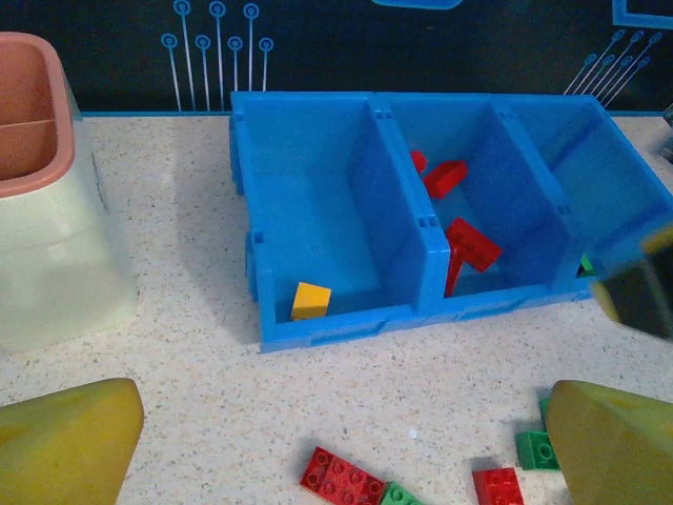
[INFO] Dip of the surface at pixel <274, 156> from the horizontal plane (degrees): 87°
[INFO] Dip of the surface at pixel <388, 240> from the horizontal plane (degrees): 89°
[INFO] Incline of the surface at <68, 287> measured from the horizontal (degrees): 88°
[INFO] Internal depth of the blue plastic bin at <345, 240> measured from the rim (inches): 4 inches
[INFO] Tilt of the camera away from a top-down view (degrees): 33°
